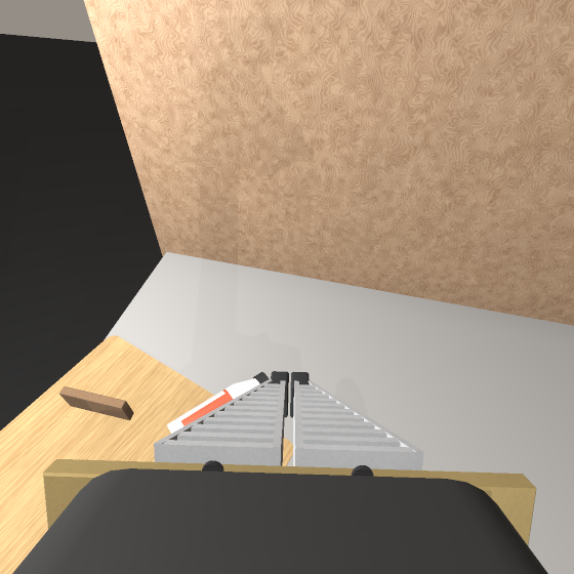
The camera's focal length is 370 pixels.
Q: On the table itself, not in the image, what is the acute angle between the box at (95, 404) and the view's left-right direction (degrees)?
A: 13°
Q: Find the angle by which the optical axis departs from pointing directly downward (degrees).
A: 43°
